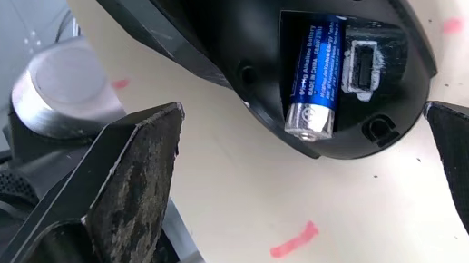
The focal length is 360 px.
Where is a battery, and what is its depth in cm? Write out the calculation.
Location: (317, 80)
Edge pixels: (307, 140), (323, 19)
Apparent size = √((323 − 307)² + (140 − 19)²) = 122 px
Physical size ≈ 4.0 cm
Distance from the camera = focal length × physical size ÷ apparent size = 360 × 4.0 ÷ 122 = 11.8 cm
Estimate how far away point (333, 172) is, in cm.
14.0
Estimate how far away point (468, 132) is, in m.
0.082
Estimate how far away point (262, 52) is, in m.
0.122
